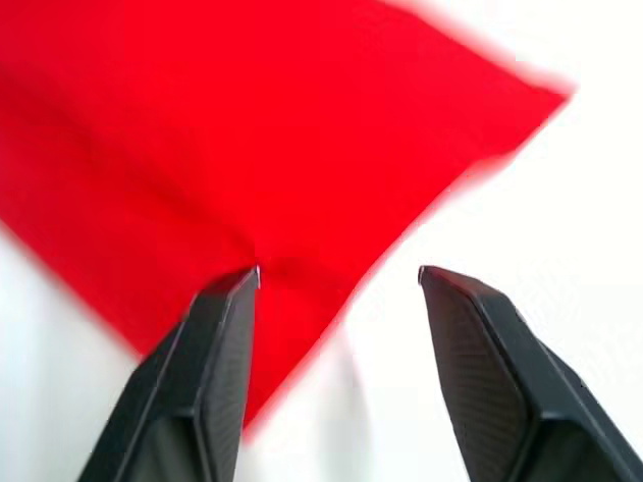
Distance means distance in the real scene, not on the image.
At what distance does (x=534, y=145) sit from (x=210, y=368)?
0.19 metres

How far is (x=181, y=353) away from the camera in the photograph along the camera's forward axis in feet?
0.21

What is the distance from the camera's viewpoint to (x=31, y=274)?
0.440ft

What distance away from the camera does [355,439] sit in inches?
4.55

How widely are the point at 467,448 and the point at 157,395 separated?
2.15 inches

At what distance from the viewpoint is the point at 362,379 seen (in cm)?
12.2

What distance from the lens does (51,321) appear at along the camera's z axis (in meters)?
0.13

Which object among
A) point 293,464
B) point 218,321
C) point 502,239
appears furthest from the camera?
point 502,239

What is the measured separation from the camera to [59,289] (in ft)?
0.43

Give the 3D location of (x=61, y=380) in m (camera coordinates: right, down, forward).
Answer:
(-0.080, 0.043, 0.121)

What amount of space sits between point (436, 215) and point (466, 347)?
93 mm

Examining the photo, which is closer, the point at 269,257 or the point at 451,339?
the point at 451,339

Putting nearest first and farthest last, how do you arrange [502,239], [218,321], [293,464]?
[218,321] < [293,464] < [502,239]

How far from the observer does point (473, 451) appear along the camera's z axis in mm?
70

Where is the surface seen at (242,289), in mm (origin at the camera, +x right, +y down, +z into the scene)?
(-16, 10, 80)

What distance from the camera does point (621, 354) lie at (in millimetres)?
138

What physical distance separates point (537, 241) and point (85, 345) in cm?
17.1

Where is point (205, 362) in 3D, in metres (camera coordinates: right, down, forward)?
(-0.018, 0.019, 0.062)

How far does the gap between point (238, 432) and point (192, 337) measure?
2.2 cm

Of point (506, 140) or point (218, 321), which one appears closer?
point (218, 321)

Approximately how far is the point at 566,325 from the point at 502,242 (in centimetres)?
3.8

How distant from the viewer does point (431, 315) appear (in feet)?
0.32

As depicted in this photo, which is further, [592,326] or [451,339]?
[592,326]
